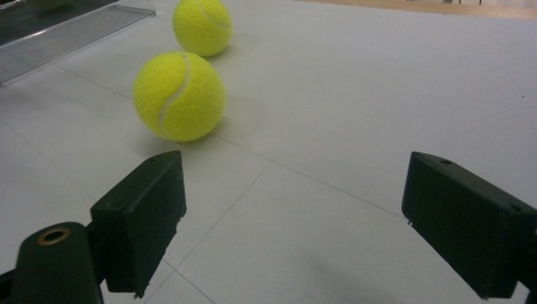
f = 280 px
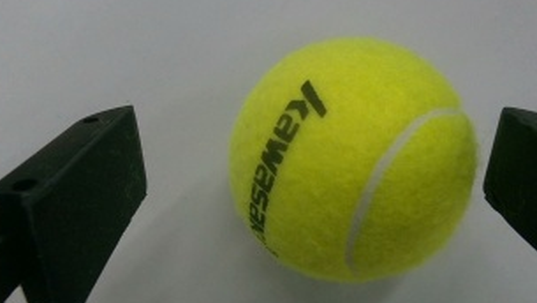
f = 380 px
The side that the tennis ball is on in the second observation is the right.
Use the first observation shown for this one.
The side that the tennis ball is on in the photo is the left.
